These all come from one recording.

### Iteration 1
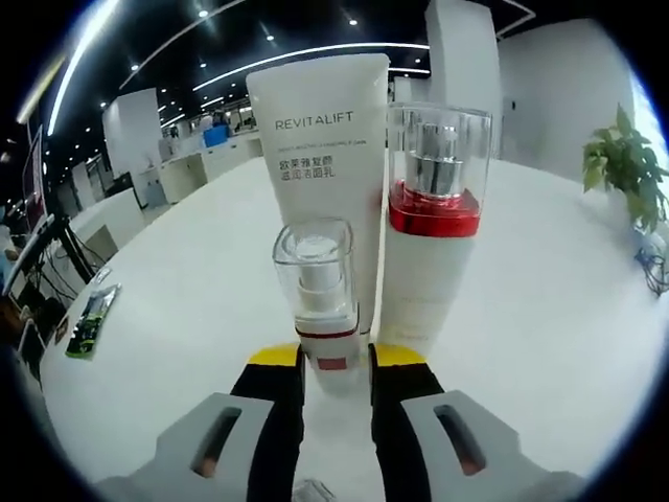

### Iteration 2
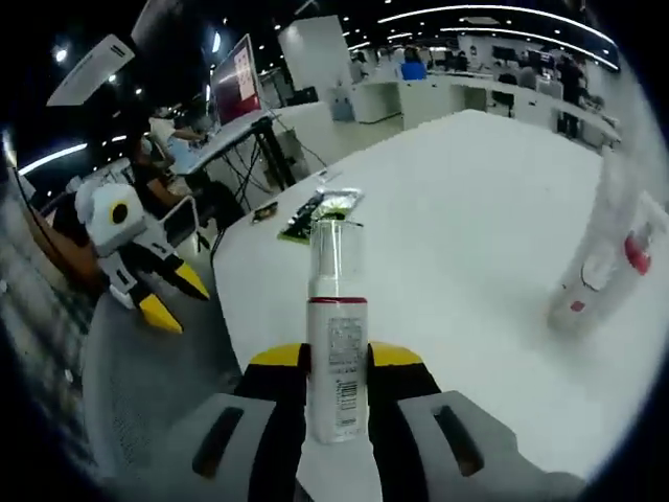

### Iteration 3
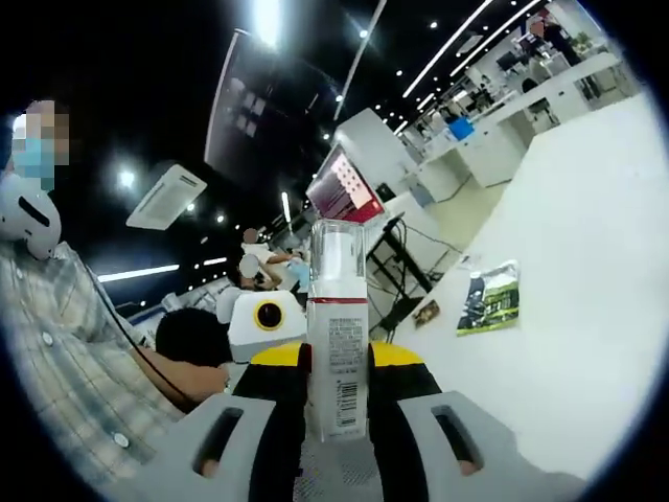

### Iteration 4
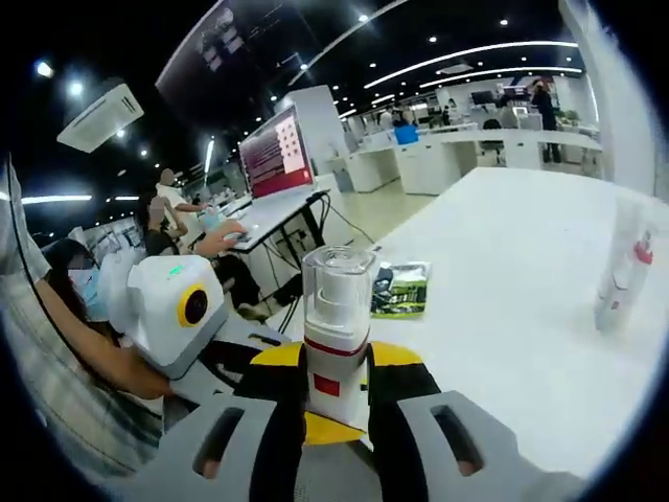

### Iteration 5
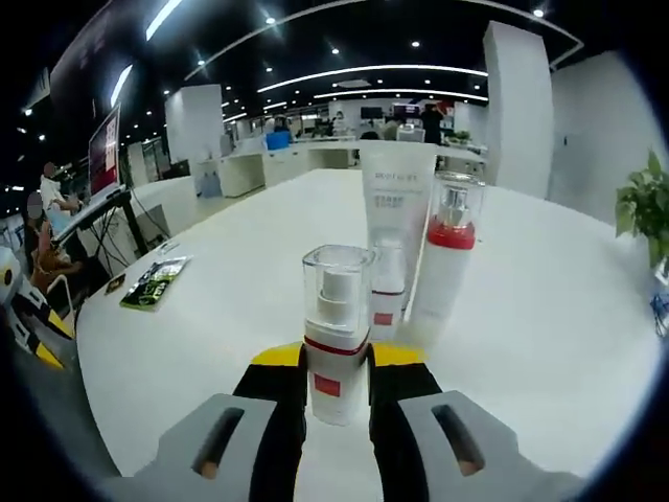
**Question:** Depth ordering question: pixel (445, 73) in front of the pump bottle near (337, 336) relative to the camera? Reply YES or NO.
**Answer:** NO

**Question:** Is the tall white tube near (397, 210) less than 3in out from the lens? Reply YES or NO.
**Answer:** NO

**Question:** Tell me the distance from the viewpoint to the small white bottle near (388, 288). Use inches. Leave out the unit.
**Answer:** 6.3

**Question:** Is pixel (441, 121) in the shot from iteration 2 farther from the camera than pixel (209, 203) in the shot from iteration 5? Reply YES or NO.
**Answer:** NO

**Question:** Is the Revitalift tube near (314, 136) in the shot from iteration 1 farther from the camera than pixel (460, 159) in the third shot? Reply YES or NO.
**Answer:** NO

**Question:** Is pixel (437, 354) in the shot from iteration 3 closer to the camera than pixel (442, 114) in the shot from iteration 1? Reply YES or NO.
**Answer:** NO

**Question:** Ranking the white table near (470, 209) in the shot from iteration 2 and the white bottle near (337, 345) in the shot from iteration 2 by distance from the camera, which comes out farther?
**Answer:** white table

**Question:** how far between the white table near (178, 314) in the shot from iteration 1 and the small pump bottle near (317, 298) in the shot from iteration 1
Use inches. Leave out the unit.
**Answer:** 8.5

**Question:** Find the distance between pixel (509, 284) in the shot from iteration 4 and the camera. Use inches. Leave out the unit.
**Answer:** 11.5

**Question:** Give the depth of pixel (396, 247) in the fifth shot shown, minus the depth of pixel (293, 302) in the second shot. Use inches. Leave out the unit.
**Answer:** -5.0

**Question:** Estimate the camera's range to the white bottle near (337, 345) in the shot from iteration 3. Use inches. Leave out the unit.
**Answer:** 3.8

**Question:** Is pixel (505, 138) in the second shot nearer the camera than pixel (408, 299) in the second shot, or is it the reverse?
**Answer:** pixel (408, 299) in the second shot

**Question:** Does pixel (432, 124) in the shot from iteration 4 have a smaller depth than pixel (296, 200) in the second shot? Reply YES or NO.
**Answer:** NO

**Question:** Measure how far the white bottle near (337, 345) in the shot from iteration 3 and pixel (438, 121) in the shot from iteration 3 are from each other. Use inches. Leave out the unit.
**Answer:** 220.0

